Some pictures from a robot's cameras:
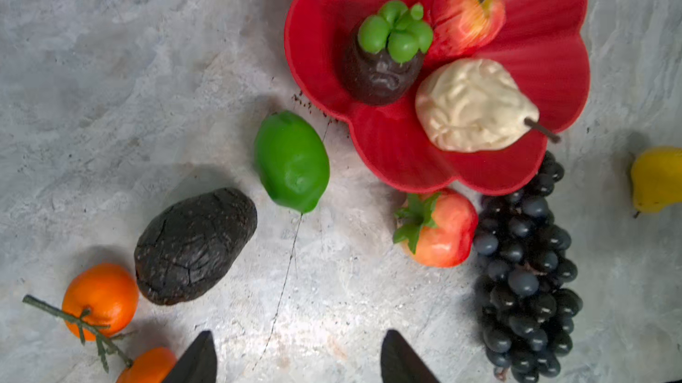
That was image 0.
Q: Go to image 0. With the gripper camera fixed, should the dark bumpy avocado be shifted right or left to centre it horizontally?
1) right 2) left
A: 1
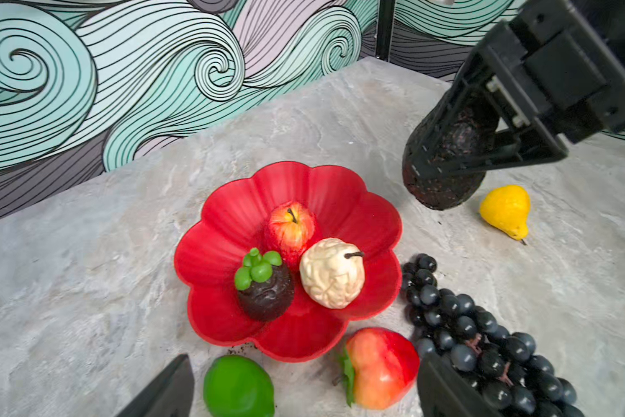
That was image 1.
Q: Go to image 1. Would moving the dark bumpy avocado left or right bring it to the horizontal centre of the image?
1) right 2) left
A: 2
